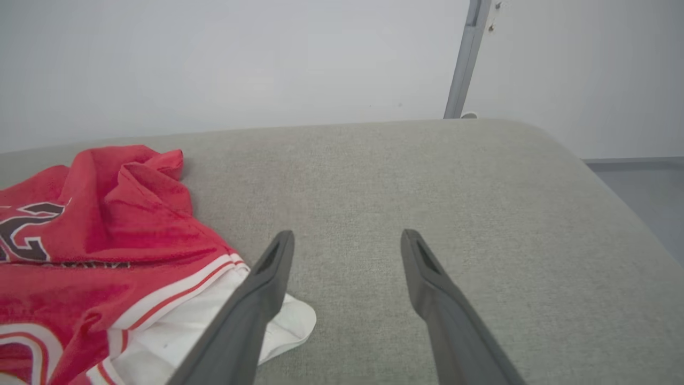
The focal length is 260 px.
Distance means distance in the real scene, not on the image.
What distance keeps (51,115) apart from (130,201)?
59.2 cm

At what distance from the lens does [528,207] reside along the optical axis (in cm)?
27.9

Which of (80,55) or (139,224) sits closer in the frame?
(139,224)

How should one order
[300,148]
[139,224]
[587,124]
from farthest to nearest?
1. [587,124]
2. [300,148]
3. [139,224]

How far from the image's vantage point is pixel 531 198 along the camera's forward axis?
28.9cm

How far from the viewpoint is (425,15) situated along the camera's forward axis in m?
0.46

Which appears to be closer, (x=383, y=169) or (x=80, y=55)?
(x=383, y=169)

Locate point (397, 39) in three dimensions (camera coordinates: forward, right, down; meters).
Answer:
(0.484, 0.101, -0.323)

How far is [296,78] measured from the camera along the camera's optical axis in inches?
20.70

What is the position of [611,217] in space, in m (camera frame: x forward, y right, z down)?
(0.275, 0.290, 0.005)

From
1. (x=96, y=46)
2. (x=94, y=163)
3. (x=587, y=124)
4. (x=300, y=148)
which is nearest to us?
(x=94, y=163)

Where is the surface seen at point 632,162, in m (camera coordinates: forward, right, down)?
(0.809, 0.934, -0.166)

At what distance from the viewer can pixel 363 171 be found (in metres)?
0.32

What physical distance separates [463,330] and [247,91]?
1.950 feet

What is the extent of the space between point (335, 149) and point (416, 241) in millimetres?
275

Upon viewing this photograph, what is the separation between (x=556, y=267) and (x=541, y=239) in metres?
0.03

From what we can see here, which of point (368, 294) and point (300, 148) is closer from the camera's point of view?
point (368, 294)

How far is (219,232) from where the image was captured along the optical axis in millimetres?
255

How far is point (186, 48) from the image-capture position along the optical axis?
1.558 feet

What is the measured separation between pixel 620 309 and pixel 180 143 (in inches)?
21.29

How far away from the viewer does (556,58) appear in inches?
22.67

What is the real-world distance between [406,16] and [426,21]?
0.123 ft

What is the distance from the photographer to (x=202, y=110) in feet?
1.84
